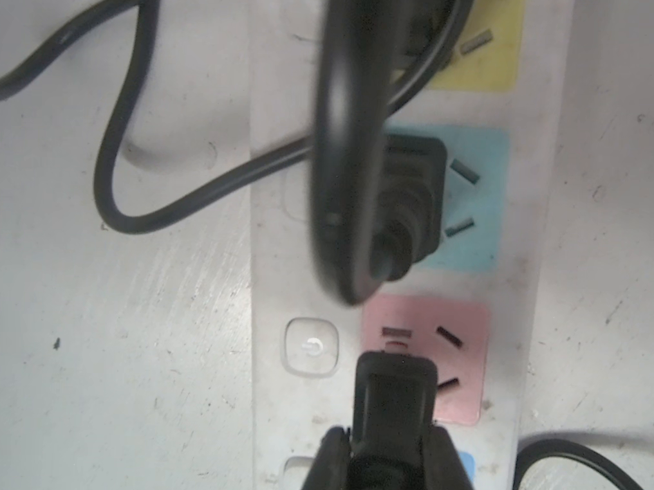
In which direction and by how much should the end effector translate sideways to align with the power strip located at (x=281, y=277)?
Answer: Left by 2.5 centimetres
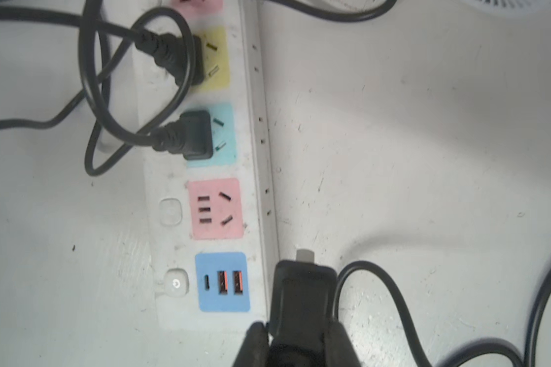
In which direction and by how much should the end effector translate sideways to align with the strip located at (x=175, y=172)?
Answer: Left by 6.5 centimetres
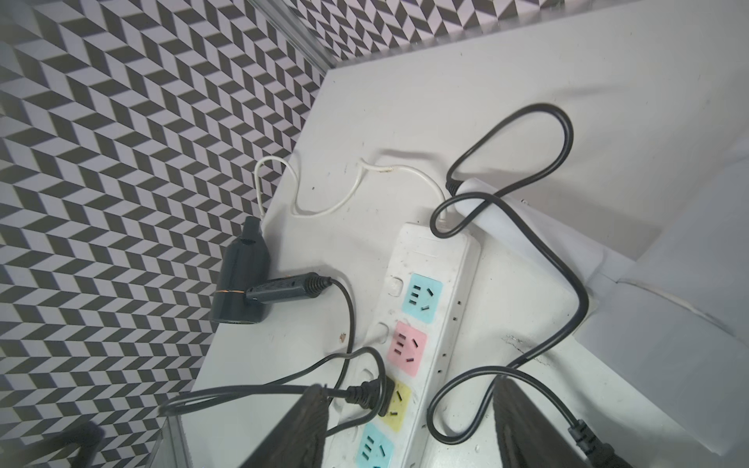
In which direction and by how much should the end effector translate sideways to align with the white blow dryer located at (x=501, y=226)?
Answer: Right by 7.9 centimetres
